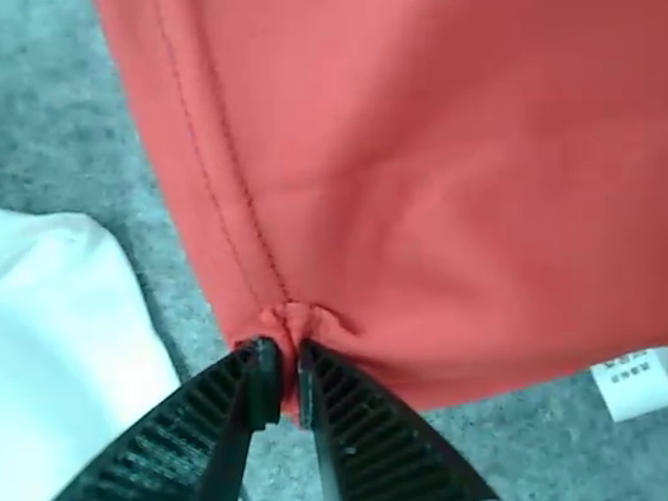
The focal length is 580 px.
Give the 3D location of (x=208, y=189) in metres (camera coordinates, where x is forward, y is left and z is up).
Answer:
(0.115, 0.025, 0.012)

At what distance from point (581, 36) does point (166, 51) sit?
78mm

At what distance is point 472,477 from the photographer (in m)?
0.087

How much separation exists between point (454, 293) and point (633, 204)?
39 mm

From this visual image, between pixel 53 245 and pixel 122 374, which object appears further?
pixel 122 374

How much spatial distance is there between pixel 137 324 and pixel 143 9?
65 millimetres

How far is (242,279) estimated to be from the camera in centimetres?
11.9

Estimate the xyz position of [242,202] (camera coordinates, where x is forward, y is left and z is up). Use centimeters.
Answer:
(11.6, 1.8, 1.0)

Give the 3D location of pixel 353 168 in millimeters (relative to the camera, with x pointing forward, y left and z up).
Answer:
(114, -4, 16)

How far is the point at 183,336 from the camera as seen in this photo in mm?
130

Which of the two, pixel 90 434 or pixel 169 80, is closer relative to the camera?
pixel 169 80

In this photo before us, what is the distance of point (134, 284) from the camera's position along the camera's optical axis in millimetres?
125

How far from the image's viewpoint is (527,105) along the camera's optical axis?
114mm

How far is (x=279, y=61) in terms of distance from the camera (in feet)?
0.361

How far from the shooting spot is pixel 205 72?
10.9cm

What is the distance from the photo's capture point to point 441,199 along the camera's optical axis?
0.386ft

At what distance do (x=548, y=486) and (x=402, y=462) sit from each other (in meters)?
0.070

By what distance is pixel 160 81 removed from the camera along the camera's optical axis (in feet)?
0.360

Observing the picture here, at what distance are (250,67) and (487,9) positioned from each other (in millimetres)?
45

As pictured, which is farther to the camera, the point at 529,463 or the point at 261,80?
the point at 529,463

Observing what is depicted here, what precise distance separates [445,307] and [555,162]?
0.118ft
